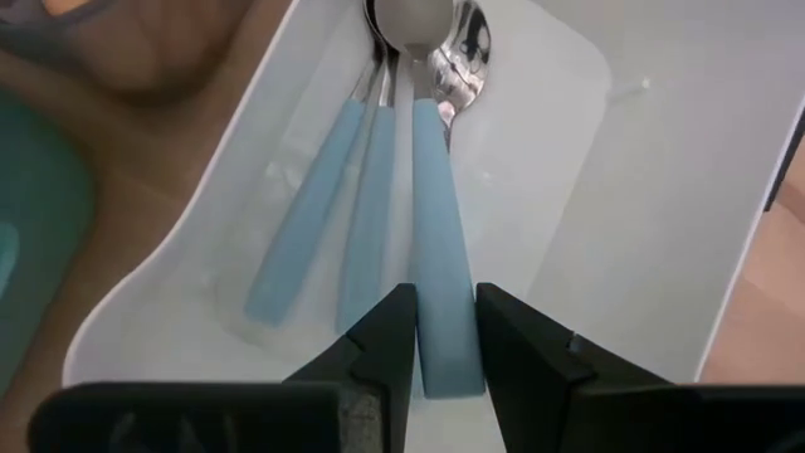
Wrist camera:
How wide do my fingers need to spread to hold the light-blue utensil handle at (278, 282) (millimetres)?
around 14 mm
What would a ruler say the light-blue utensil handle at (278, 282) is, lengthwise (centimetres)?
around 9.0 cm
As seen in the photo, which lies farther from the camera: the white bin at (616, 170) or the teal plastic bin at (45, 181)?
the white bin
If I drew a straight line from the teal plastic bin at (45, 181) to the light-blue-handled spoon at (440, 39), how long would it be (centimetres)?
around 14.5 cm
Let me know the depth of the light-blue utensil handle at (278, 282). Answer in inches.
around 6.0 in
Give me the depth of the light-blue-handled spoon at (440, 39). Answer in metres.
around 0.152 m
